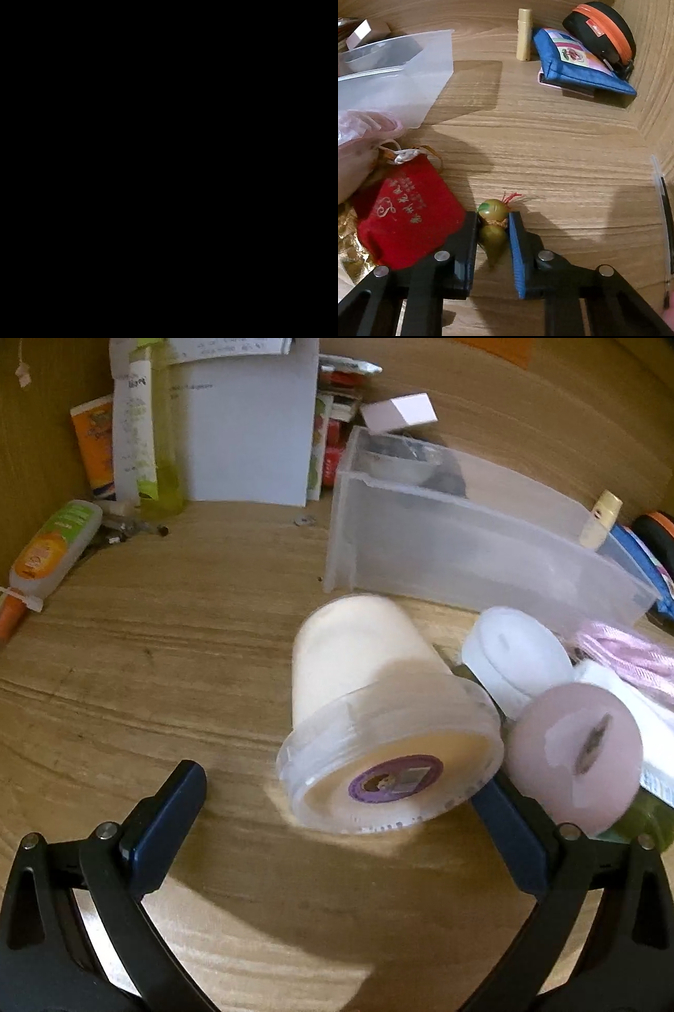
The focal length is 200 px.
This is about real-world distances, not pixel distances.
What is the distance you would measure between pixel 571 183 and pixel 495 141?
7.8 centimetres

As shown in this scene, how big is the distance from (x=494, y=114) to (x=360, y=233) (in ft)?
0.561

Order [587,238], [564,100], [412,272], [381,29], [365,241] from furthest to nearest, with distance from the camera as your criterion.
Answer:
[381,29] → [564,100] → [587,238] → [365,241] → [412,272]

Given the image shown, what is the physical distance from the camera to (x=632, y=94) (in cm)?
20.7

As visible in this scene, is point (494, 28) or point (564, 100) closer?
point (564, 100)

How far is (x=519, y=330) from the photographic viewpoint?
0.083 meters

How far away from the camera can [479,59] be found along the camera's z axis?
333 mm

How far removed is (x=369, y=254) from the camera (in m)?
0.088

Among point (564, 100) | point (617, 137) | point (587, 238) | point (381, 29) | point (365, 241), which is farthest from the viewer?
point (381, 29)

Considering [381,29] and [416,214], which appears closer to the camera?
[416,214]

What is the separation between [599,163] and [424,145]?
16.4 cm

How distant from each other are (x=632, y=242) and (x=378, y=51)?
42.2 centimetres

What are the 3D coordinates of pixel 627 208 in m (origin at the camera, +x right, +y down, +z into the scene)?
(0.100, 0.032, 0.139)

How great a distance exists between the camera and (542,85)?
264 millimetres

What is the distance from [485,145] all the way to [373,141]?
0.098 meters

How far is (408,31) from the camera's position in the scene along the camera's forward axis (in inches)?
12.10

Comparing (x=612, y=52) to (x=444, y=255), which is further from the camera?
(x=612, y=52)

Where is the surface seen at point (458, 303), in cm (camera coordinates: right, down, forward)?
(-2.6, 7.8, 9.2)

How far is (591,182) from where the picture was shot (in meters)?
0.155

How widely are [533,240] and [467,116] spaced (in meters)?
0.157

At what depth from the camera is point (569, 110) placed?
22.4 cm

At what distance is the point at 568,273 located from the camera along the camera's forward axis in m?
0.065

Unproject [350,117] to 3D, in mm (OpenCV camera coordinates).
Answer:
(-89, -30, 86)
